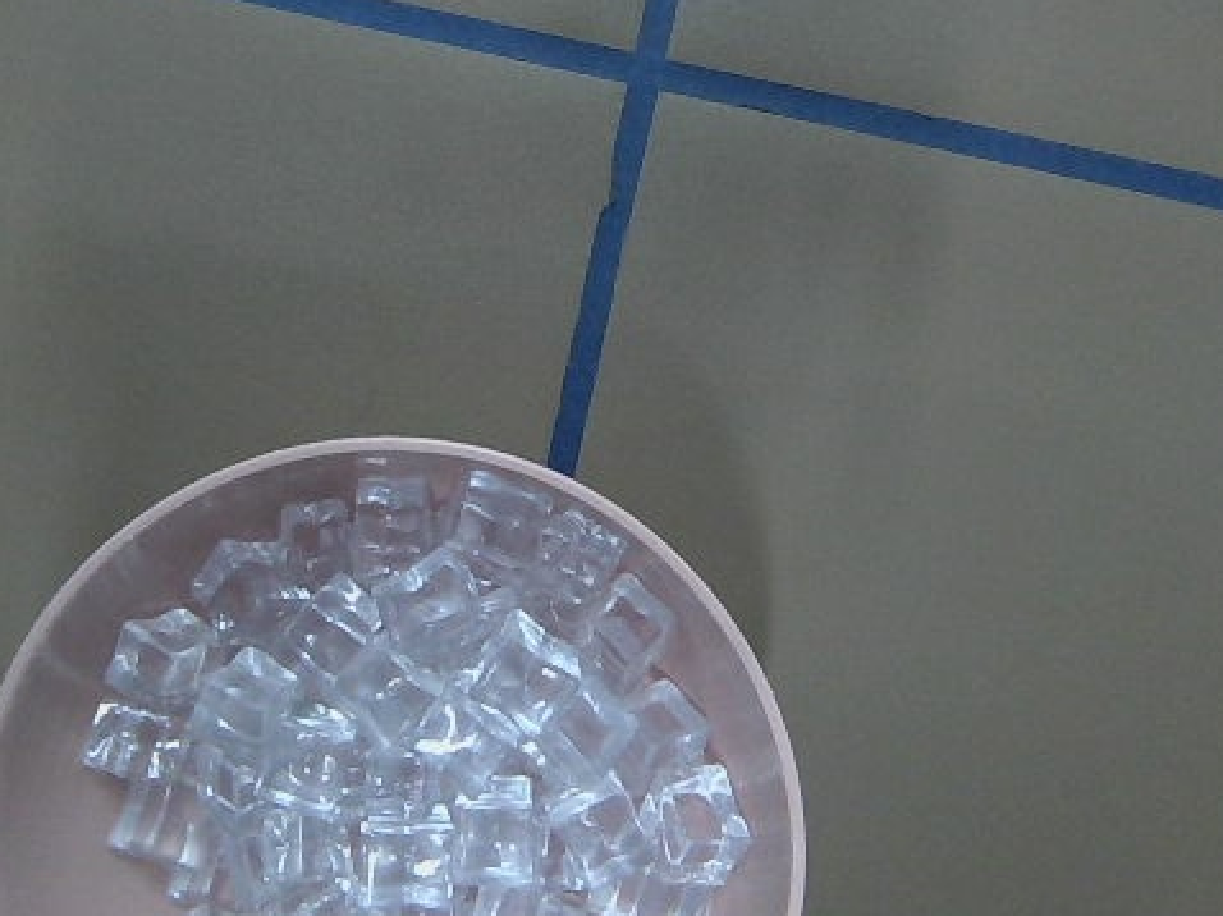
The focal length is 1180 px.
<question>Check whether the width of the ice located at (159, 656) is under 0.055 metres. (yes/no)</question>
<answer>Yes.</answer>
